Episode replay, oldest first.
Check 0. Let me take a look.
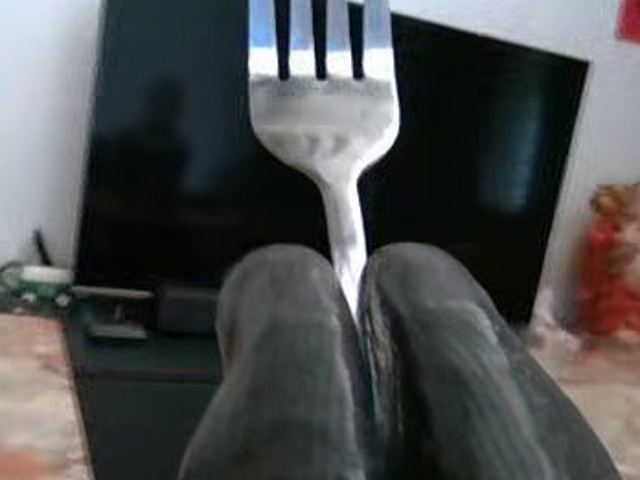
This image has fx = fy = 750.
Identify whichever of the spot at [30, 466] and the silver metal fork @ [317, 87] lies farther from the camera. Farther: the spot at [30, 466]
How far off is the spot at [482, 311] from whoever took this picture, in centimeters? About 8.0 cm from the camera.
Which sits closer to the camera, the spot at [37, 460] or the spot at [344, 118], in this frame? The spot at [344, 118] is closest.
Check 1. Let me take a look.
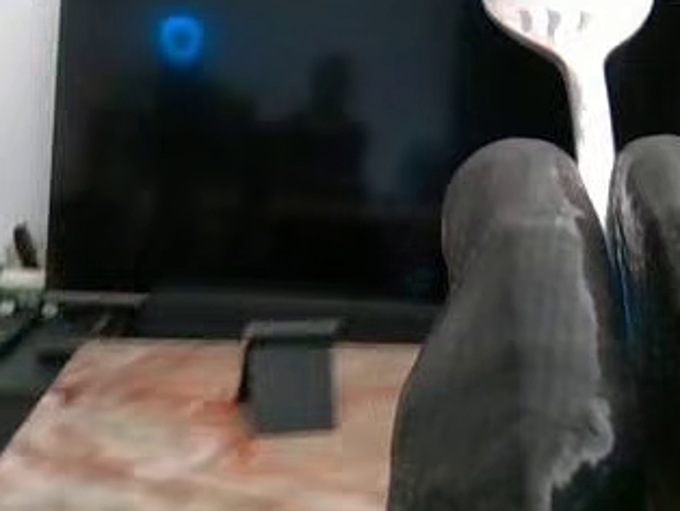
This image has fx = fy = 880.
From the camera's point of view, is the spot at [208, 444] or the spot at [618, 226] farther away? The spot at [208, 444] is more distant.
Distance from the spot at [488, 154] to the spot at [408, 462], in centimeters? About 3.8 cm apart.
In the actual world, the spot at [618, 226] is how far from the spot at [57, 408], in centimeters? I'd say 66.5 cm.
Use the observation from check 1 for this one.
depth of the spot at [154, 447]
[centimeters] 62.3 cm or so.
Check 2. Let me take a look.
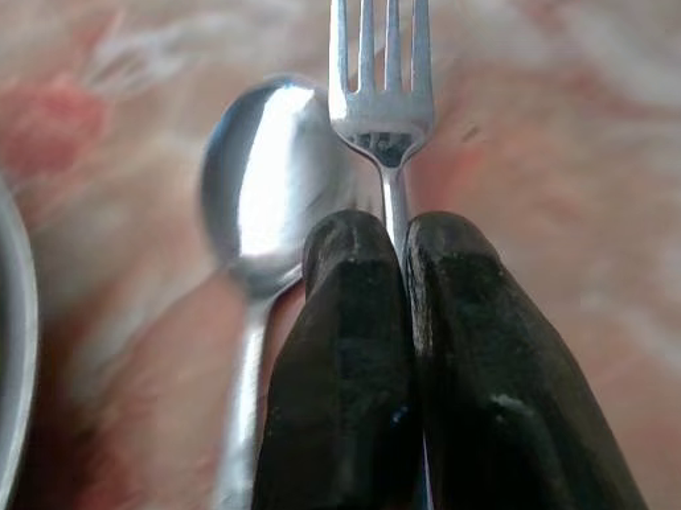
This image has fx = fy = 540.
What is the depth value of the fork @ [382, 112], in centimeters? The depth is 13.6 cm.
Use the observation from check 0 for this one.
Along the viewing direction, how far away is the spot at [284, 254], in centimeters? Around 9.5 cm.
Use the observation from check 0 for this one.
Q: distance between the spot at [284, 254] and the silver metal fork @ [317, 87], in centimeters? It's about 4.3 cm.
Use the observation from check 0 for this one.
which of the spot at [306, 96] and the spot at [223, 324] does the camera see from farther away The spot at [306, 96] is farther.
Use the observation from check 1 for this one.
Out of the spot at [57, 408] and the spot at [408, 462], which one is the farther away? The spot at [57, 408] is deeper.
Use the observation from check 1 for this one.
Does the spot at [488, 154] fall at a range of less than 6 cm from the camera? No
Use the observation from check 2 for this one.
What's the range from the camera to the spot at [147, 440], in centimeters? 12.2 cm.
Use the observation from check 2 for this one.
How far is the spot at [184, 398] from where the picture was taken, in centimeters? I'd estimate 12.6 cm.
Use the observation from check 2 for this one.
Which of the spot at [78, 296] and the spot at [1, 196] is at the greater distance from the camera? Probably the spot at [78, 296].
